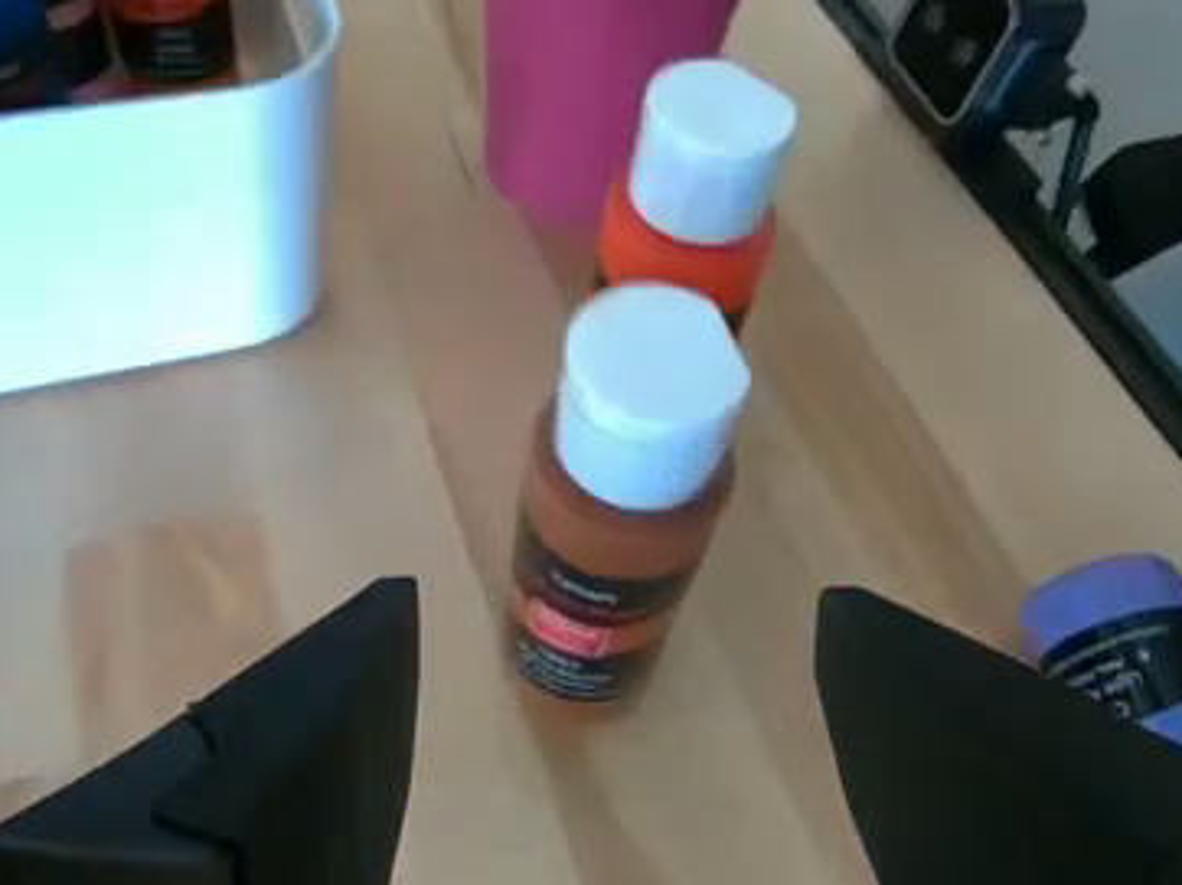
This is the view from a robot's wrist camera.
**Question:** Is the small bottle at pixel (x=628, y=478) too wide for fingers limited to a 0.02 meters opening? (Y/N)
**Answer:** Y

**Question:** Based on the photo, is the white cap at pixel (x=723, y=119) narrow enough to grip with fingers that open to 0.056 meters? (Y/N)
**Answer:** Y

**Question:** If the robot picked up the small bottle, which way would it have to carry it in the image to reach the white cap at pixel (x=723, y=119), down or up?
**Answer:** Up

